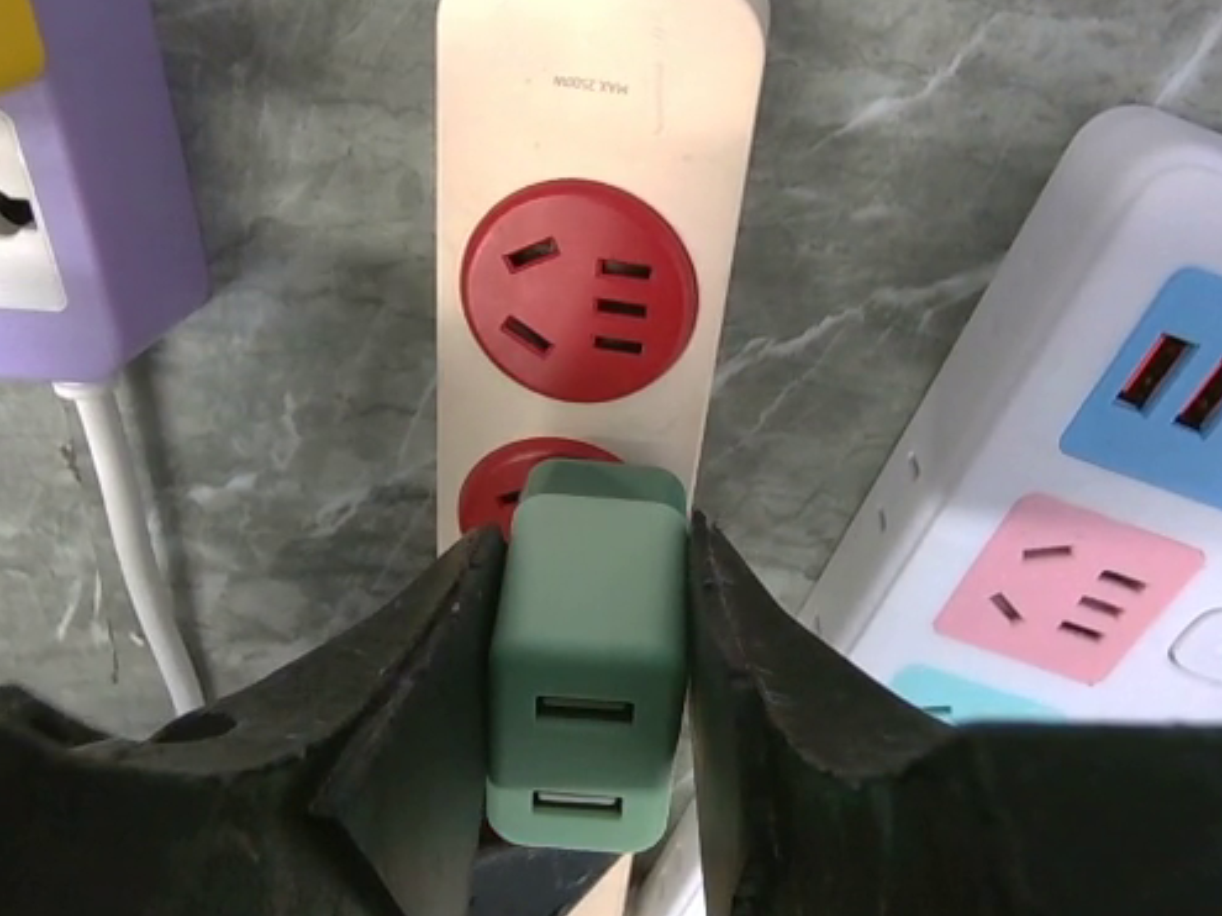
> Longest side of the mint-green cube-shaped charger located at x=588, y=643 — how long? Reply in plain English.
In the real world, the longest dimension of the mint-green cube-shaped charger located at x=588, y=643 is about 5.7 centimetres.
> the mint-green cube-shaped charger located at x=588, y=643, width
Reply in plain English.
The real width of the mint-green cube-shaped charger located at x=588, y=643 is roughly 2.5 centimetres.
